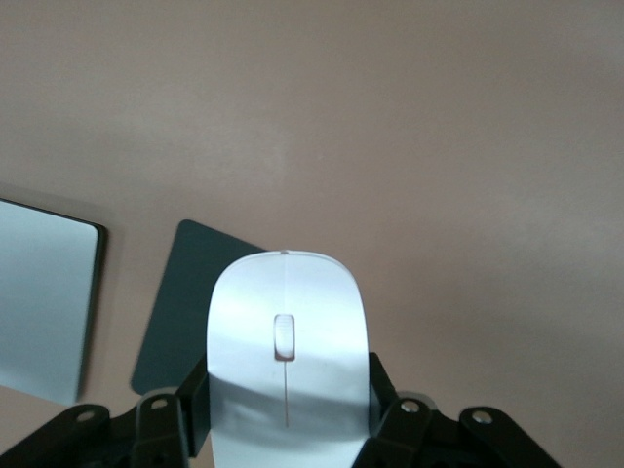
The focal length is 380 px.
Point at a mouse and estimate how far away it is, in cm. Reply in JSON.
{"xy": [287, 340], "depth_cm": 13.2}
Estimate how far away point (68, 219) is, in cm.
40.0
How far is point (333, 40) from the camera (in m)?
0.35
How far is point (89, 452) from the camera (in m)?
0.10
